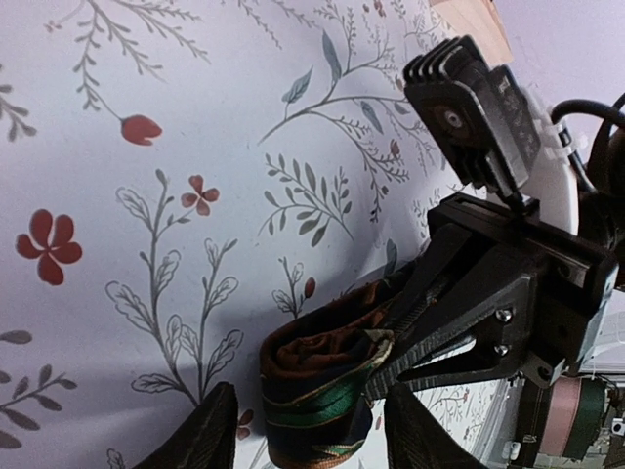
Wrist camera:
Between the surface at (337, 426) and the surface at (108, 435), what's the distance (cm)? 6.6
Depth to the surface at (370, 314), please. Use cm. 13.9
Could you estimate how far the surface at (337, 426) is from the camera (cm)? 8.9
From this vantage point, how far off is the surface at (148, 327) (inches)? 3.2
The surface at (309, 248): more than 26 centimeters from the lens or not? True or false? false
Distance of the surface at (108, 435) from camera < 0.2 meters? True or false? true
